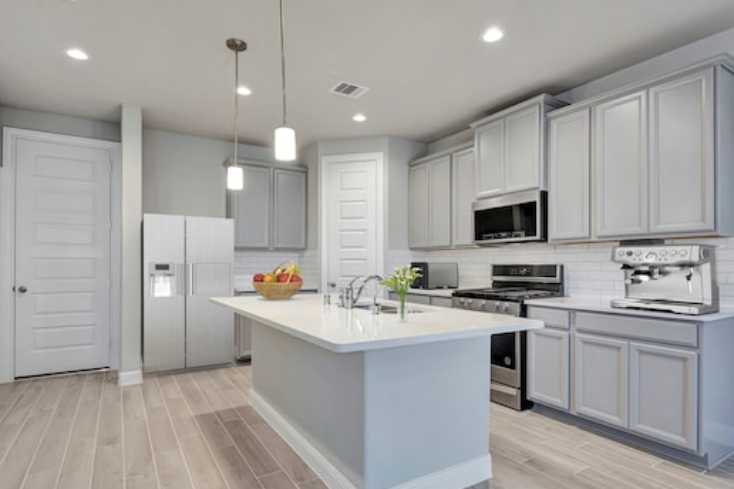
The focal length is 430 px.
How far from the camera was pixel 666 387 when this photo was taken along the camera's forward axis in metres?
2.49

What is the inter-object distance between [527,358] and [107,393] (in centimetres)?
363

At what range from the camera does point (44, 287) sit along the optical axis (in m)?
4.27

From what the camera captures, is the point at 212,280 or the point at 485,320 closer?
the point at 485,320

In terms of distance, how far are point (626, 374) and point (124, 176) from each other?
4.51 m

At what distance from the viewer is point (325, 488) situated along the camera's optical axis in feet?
7.01

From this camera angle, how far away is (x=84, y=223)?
4.47 m

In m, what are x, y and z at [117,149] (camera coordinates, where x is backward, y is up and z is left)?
(-4.63, 1.02, 2.70)

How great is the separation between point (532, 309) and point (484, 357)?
1.16 metres

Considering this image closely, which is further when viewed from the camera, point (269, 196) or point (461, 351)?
point (269, 196)

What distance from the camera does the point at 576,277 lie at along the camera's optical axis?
11.9 ft

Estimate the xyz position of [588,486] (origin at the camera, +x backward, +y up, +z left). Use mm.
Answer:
(-2170, -1260, -1147)

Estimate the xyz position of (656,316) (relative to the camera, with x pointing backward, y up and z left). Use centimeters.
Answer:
(-255, -43, -173)

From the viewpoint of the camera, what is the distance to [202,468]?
236cm

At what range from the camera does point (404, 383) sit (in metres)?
2.00

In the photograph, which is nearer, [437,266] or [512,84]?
[512,84]

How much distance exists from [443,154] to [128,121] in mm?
3188

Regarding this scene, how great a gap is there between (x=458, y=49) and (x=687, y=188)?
1.73m

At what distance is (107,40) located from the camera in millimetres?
2949

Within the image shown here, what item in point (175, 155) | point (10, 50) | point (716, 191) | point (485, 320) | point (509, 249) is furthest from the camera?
point (175, 155)

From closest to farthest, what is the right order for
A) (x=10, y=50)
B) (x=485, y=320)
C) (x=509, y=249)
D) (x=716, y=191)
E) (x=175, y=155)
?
(x=485, y=320), (x=716, y=191), (x=10, y=50), (x=509, y=249), (x=175, y=155)

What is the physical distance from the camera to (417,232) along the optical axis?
5.05 metres

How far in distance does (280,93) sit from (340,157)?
4.65 ft
